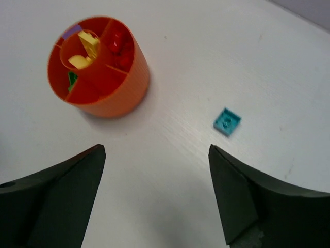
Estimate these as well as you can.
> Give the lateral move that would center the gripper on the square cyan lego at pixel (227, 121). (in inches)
4.1 inches to the right
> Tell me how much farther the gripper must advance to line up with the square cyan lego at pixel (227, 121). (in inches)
5.0 inches
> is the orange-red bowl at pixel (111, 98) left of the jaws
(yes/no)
Yes
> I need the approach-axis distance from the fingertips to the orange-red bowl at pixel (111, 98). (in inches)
5.1 inches
